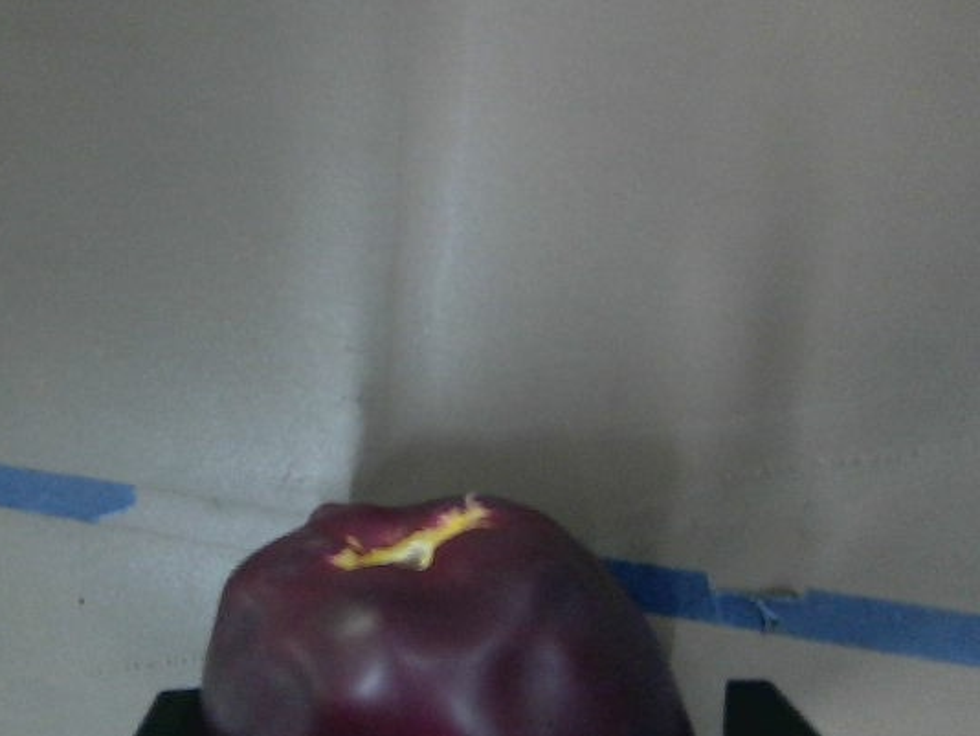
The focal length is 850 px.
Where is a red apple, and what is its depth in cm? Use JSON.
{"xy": [432, 670], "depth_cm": 12.3}
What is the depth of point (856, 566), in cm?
14.2
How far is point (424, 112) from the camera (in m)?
0.136
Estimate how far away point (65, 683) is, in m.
0.192
